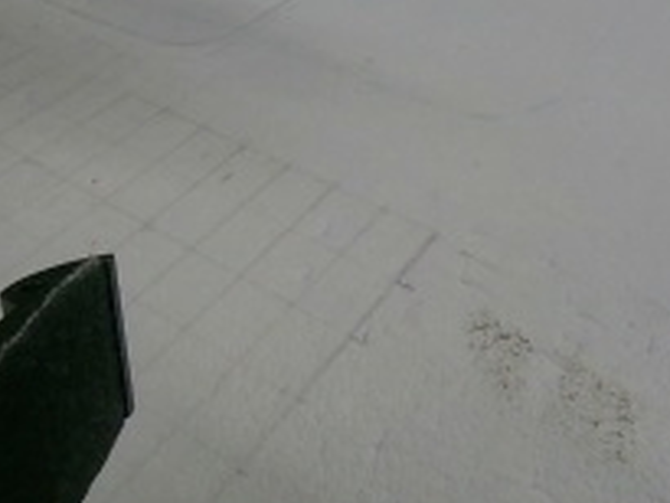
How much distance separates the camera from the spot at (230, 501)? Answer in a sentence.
The depth of the spot at (230, 501) is 16.4 centimeters.
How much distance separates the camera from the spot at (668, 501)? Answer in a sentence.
The depth of the spot at (668, 501) is 16.0 centimeters.
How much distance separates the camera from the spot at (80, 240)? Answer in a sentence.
The depth of the spot at (80, 240) is 22.3 centimeters.
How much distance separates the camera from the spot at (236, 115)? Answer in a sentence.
The depth of the spot at (236, 115) is 26.7 centimeters.
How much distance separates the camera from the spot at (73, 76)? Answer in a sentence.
The depth of the spot at (73, 76) is 28.7 centimeters.
